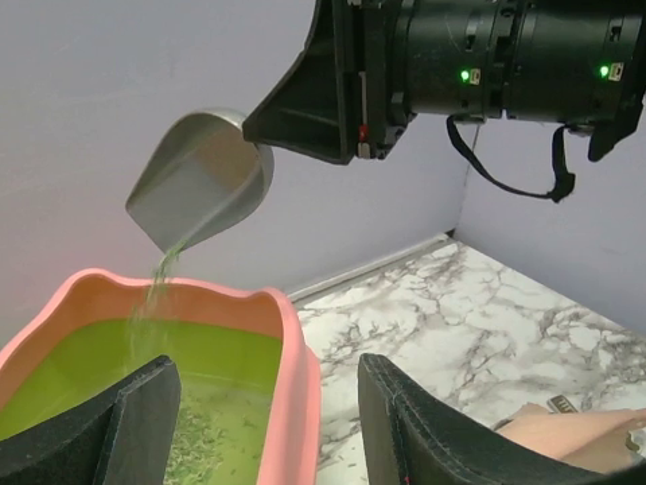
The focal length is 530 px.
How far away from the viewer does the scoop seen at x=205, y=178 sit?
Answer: Roughly 38.6 cm.
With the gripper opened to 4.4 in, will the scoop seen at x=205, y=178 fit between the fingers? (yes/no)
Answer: Yes.
